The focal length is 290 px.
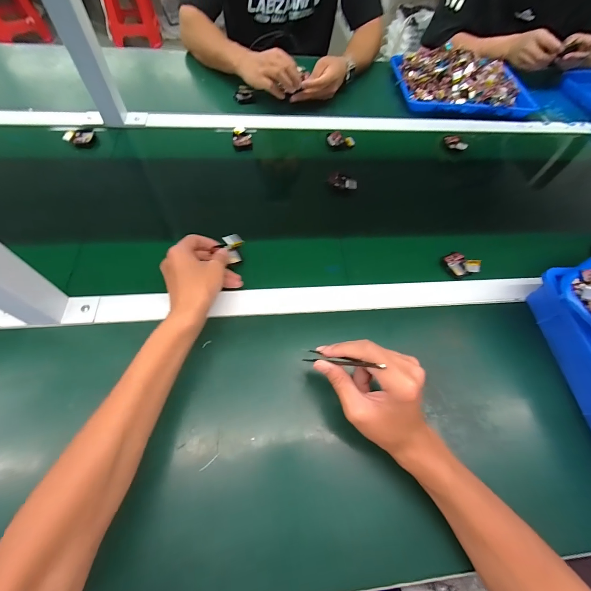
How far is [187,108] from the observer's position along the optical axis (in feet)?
2.810

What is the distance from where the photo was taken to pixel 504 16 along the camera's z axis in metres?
0.895

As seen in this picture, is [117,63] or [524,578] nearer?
[524,578]

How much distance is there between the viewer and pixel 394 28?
6.048ft

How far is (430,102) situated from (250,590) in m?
0.931

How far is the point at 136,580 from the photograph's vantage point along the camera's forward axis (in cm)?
25.9

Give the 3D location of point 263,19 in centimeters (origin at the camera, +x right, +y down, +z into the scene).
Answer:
(-8.6, -74.9, 78.8)

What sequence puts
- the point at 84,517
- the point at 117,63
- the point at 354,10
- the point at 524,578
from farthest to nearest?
the point at 354,10
the point at 117,63
the point at 524,578
the point at 84,517

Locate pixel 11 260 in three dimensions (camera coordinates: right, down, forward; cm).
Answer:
(-30.5, -3.7, 31.2)

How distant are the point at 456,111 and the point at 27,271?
89.5 centimetres

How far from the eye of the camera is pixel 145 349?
28.8 centimetres

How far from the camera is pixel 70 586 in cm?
20.9

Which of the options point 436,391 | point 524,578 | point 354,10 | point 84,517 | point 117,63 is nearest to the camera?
point 84,517

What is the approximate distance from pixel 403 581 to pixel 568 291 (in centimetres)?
37.7

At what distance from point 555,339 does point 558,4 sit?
106.1 centimetres

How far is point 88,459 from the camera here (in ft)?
0.747

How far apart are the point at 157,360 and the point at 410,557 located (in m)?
0.325

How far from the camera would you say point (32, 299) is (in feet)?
1.115

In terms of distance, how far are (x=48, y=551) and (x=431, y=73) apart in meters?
1.003

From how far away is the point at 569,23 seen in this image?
84.2cm

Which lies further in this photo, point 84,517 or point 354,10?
point 354,10

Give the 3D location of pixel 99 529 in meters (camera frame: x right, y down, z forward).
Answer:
(-0.159, 0.189, 0.235)

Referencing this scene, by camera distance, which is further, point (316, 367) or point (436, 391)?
point (436, 391)
